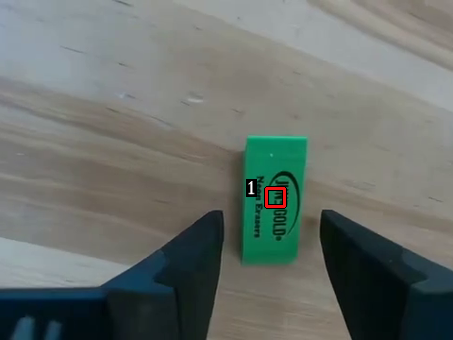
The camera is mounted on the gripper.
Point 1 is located 13mm from the end effector's fingertips.
